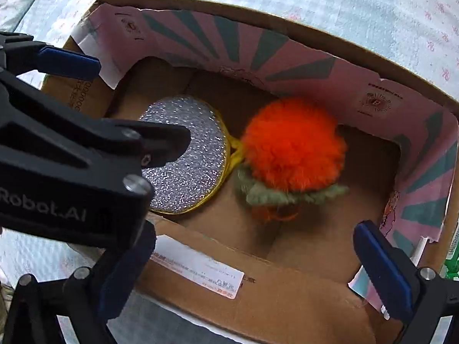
### how wide the fluffy orange pom-pom toy is in millimeters? A rough figure will do.
Approximately 73 mm

### What is the distance between the camera and the fluffy orange pom-pom toy in millimeters? A rough figure will do.
Approximately 148 mm

